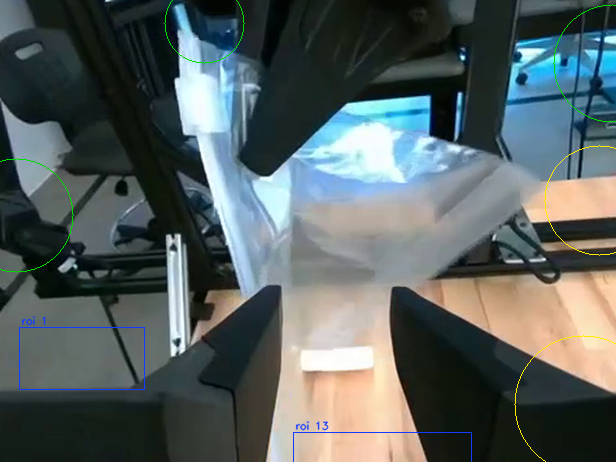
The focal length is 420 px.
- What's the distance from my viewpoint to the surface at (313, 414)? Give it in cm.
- 43.0 cm
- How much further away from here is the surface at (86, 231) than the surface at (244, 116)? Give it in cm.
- 193.3 cm
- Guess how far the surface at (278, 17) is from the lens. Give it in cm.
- 12.7 cm
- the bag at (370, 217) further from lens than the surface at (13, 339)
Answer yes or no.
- no
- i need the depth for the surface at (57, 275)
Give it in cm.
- 60.9 cm
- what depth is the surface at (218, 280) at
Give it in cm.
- 58.0 cm
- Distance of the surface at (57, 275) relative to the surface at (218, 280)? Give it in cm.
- 24.8 cm
